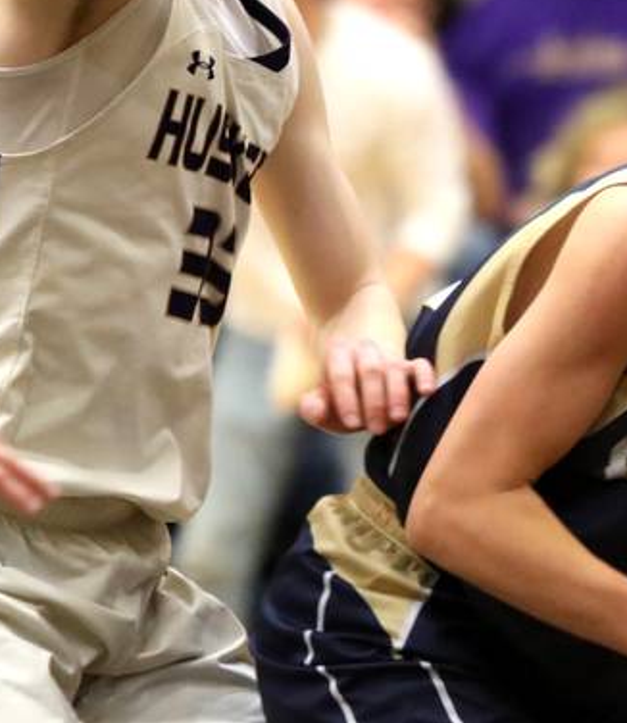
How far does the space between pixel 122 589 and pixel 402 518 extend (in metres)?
0.36

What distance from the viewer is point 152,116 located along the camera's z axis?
749 centimetres

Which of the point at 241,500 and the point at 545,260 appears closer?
the point at 545,260

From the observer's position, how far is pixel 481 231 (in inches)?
728

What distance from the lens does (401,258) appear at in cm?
1696

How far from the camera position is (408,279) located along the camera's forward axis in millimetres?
16883

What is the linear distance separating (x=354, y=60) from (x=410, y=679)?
9.62 m

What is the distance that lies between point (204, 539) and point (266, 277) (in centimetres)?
70

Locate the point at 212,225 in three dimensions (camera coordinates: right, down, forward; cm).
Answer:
(-12, -16, 771)

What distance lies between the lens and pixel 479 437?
23.8 feet

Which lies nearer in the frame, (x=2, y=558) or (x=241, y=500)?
(x=2, y=558)

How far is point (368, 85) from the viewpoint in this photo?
56.1ft

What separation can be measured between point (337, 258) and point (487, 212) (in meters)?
10.4

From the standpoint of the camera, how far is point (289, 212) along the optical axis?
8338 millimetres

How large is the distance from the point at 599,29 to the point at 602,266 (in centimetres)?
1163

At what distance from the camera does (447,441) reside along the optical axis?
7323 millimetres

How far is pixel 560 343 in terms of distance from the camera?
7166 millimetres

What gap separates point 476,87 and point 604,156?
132 inches

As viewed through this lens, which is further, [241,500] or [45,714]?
[241,500]

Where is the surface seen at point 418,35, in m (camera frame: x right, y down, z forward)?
(0.30, -0.92, 18.55)

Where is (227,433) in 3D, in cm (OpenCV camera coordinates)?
(-22, 19, 1718)
